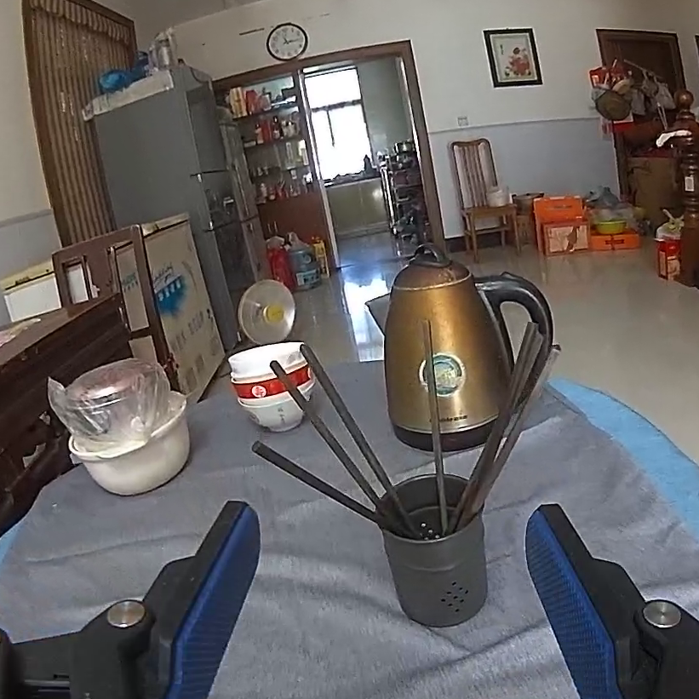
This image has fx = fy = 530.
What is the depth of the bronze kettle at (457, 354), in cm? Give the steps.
True span ≈ 22.0 cm
Edges: (425, 450), (484, 276)
Span in pixels = sqrt((484 - 425)^2 + (450 - 276)^2) = 184 px
Distance from the camera = focal length * true span / span in pixels = 530 * 22.0 / 184 = 63.4 cm
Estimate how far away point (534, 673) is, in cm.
32.2
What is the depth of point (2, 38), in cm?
165.9
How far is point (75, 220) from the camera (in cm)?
244.2
